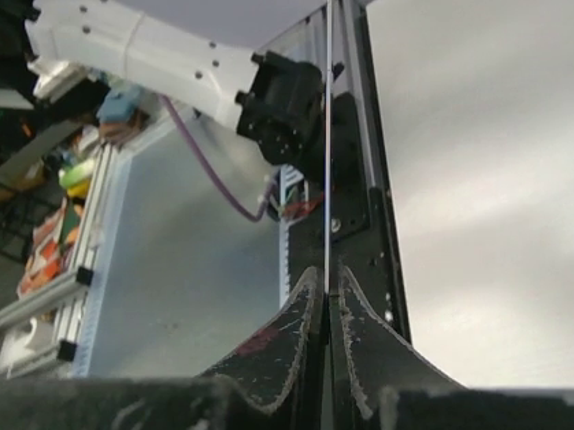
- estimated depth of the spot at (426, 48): 59.8 cm
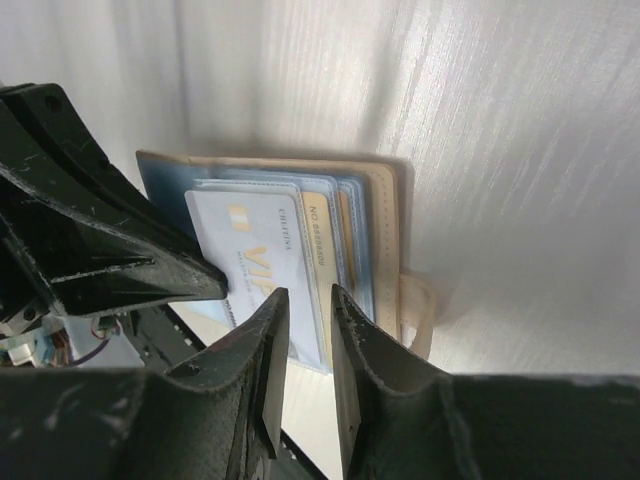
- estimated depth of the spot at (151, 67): 22.6 cm
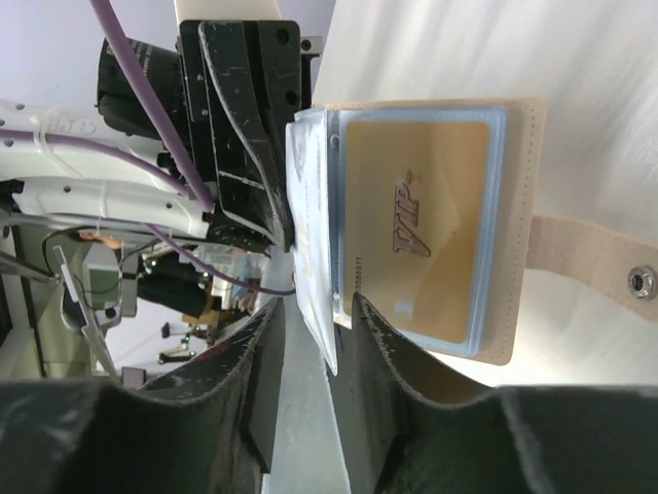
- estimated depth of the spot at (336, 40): 58.7 cm
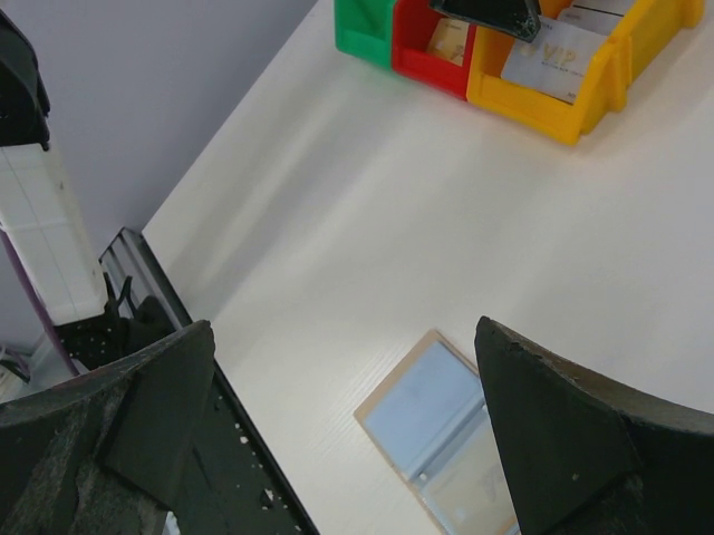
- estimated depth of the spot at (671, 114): 34.1 cm
